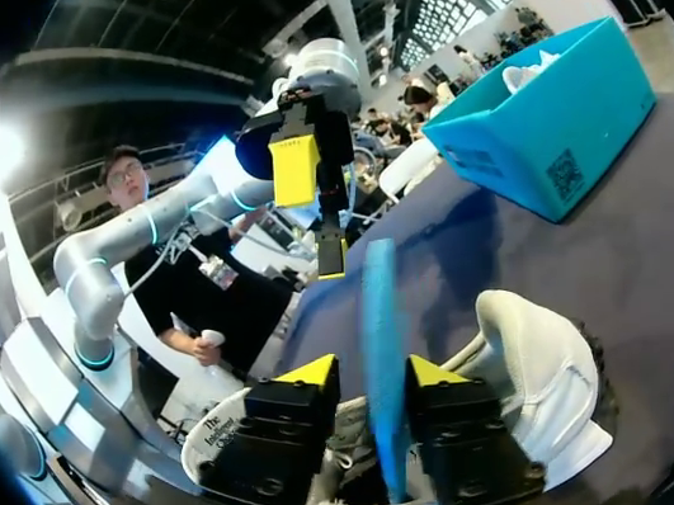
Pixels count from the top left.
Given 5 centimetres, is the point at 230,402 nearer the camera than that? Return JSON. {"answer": false}
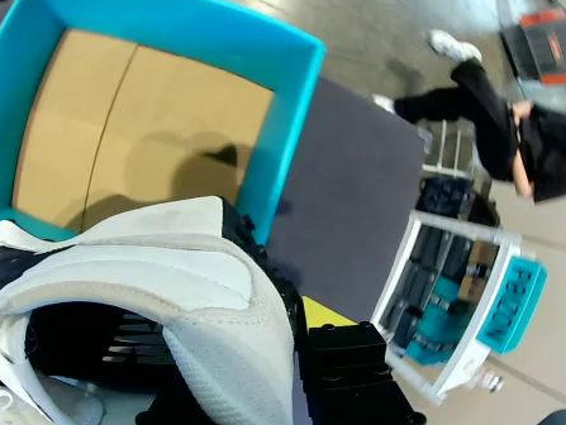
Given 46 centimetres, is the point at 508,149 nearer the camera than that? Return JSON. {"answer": false}
